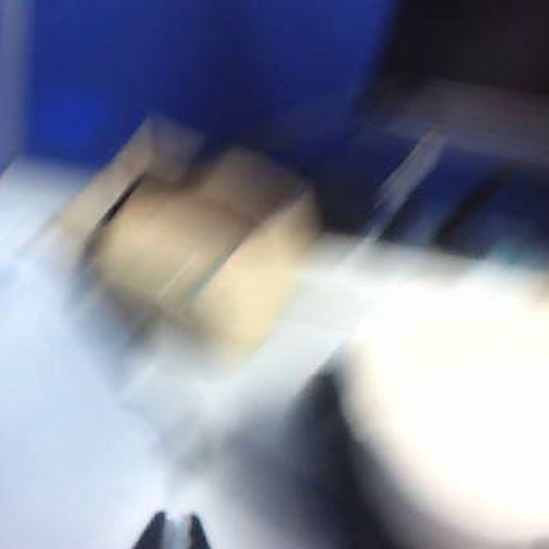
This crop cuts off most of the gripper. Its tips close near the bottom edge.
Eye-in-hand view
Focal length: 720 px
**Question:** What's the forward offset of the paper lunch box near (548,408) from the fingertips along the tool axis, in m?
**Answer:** 0.168 meters

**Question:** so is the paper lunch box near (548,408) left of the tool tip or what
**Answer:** no

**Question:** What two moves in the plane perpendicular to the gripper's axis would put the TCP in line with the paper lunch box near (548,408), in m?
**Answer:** right 0.135 meters and down 0.131 meters

